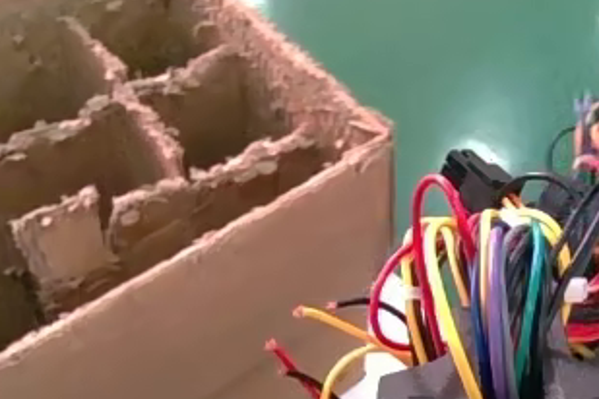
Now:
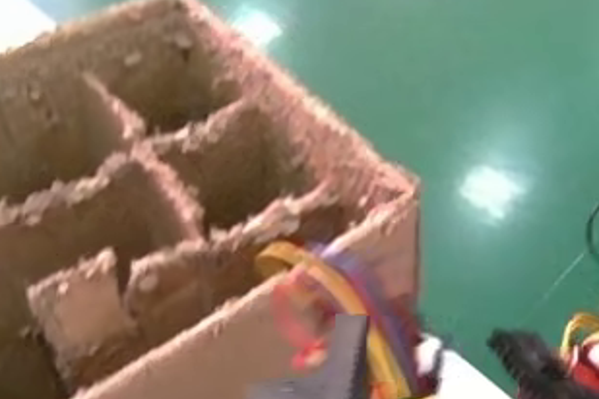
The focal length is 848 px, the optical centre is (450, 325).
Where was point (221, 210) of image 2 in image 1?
[201, 150]
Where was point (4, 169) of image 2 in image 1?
out of view
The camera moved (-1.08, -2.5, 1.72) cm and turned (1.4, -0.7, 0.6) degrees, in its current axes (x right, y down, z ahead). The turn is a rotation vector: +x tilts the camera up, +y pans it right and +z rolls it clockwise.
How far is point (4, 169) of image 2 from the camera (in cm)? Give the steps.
Same point in image 1: out of view, so can't triangulate
Estimated depth ≈ 56.9 cm
